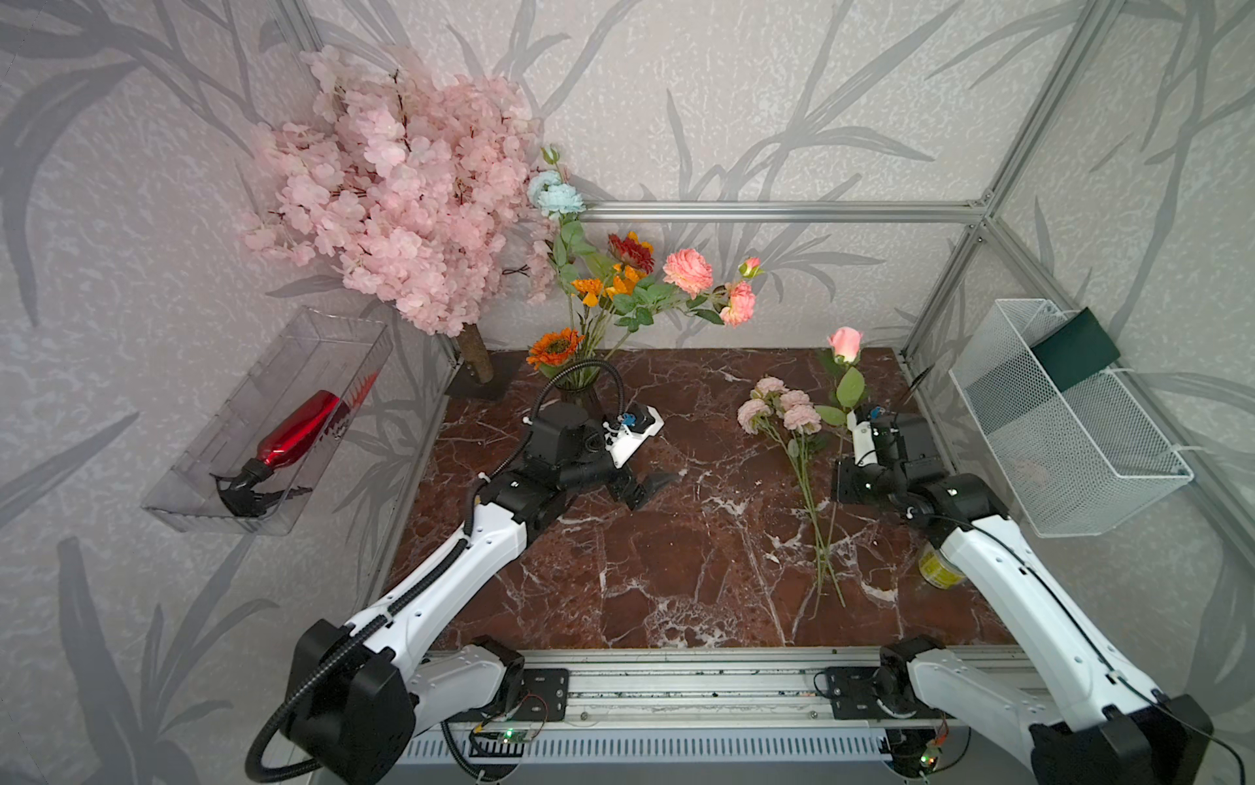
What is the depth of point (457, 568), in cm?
48.1
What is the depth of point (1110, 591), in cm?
73.2
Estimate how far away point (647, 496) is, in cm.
68.0
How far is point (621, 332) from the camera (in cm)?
123.9
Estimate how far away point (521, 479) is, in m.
0.591
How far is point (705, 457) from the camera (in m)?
1.035
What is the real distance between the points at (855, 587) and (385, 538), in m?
0.912
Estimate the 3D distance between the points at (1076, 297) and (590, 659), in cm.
100.4
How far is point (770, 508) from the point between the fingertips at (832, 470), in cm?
19.8
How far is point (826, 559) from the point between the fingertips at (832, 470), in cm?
19.8
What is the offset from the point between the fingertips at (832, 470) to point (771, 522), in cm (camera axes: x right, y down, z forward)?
-6.9, 12.3, 14.0
